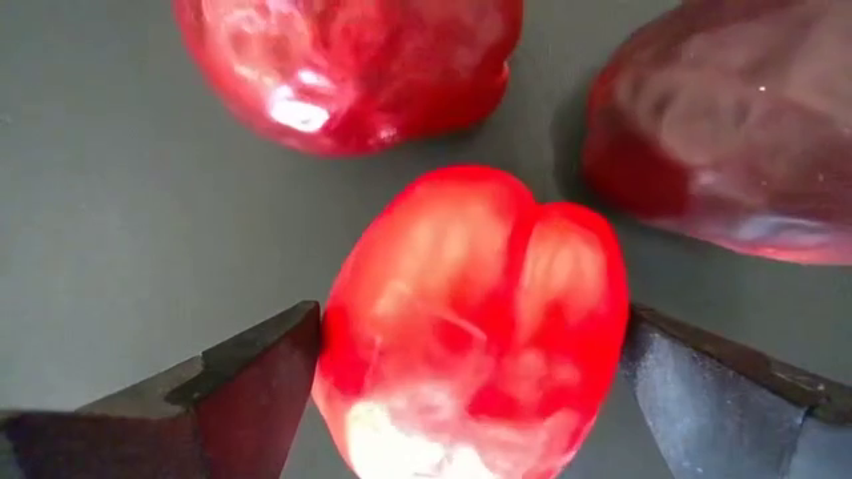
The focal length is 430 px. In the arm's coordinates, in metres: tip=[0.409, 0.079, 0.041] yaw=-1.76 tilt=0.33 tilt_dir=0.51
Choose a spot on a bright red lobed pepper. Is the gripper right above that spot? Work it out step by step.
Bright red lobed pepper: pixel (479, 319)
Spot straight below the gripper: (469, 318)
Error right in the image ≈ 0.005 m
Error up in the image ≈ 0.007 m
Image right, in the arm's axes = (cos(yaw), sin(yaw)) = (cos(-1.76), sin(-1.76)) = (-0.188, -0.982)
Image up, in the arm's axes = (-sin(yaw), cos(yaw)) = (0.982, -0.188)
Move = error right · image right + error up · image up = 0.005 · (-0.188, -0.982) + 0.007 · (0.982, -0.188) = (0.006, -0.006) m
Goal = tip + move = (0.409, 0.079) + (0.006, -0.006) = (0.415, 0.073) m
Distance to move = √(0.006² + (-0.006)²) = 0.008 m
Lined up (within 0.02 m)? 0.008 < 0.02, so yes
